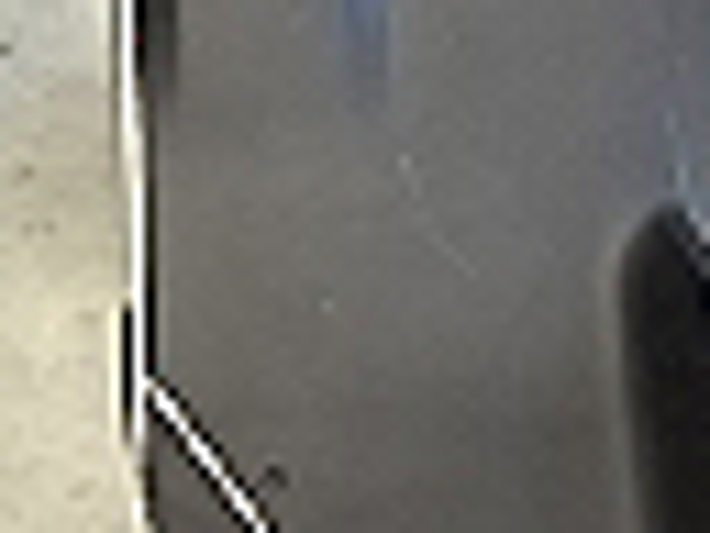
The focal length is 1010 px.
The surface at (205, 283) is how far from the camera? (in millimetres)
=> 415
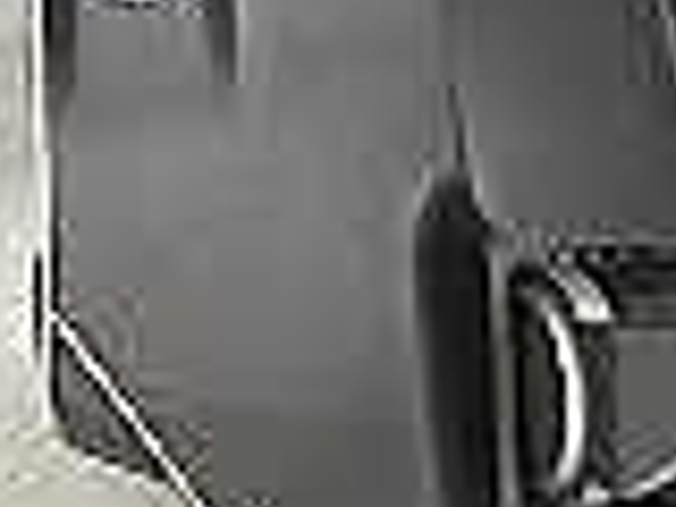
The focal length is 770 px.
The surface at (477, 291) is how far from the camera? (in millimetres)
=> 393
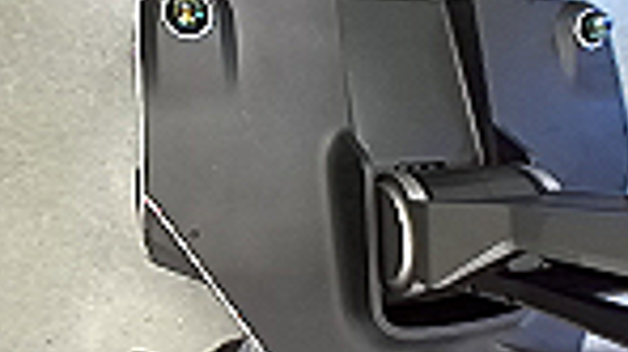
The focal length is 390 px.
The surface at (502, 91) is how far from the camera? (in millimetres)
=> 508
